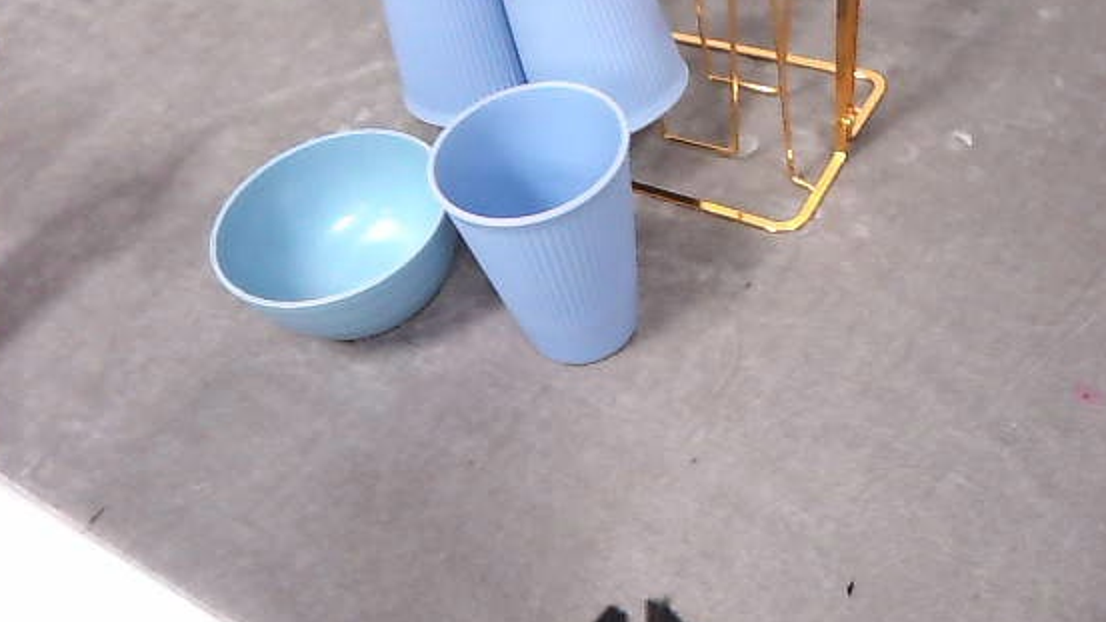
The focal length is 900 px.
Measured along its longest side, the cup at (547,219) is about 0.119 meters.
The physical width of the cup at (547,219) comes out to 0.071 meters.
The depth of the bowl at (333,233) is 0.488 meters.
